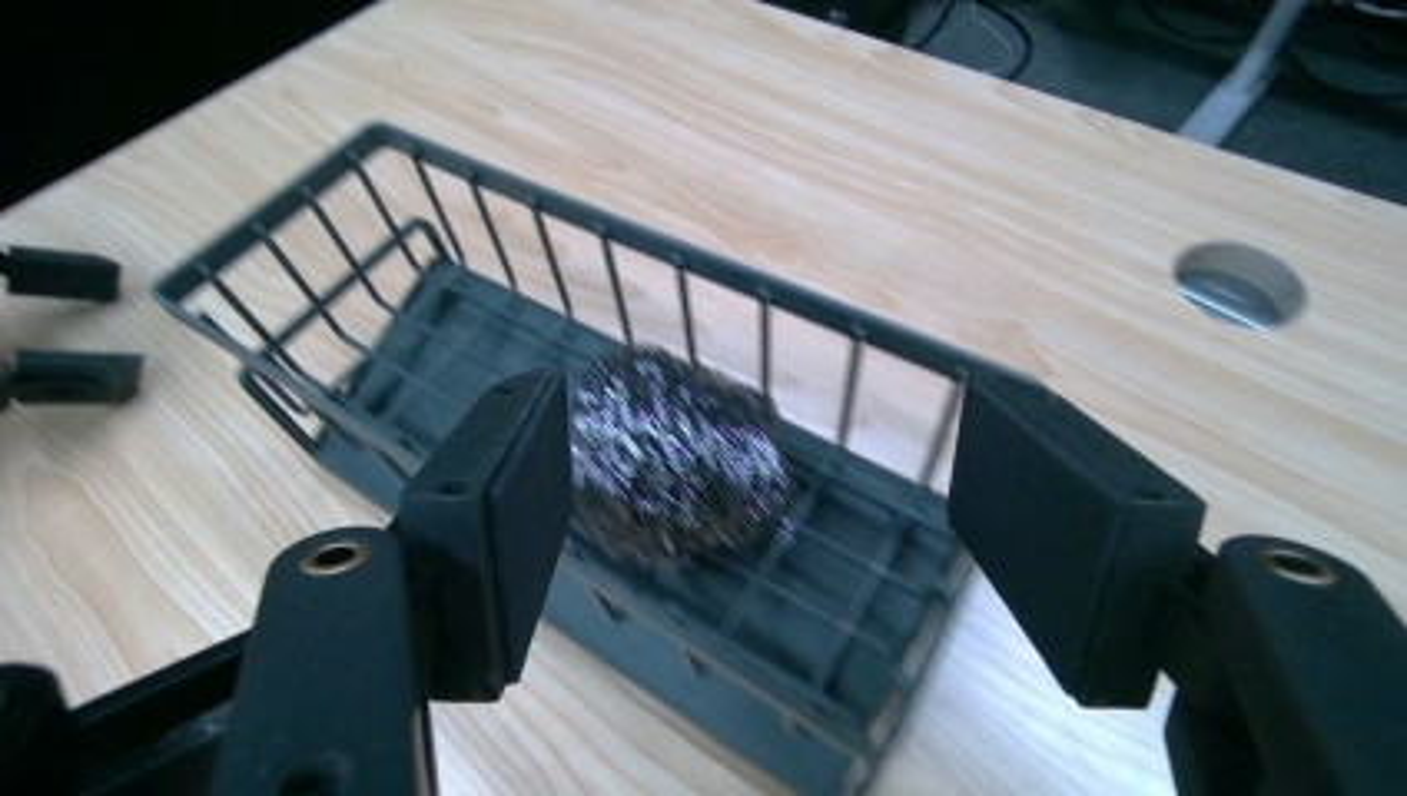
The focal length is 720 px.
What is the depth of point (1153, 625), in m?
0.074
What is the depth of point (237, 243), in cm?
21.8
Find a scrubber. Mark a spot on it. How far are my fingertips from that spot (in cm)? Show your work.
Where the fingertips would meet: pixel (759, 439), depth ≈ 11.2 cm
Scrubber: pixel (678, 452), depth ≈ 17.1 cm
Forward = object depth - fingertip depth = 17.1 - 11.2 = 5.9 cm
Right of the fingertips ≈ -1.4 cm
Down from the fingertips ≈ 0.7 cm
Straight-line distance = √(forward² + right² + down²) = √(5.9² + (-1.4)² + 0.7²) = 6.1 cm
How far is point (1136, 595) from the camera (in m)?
0.073
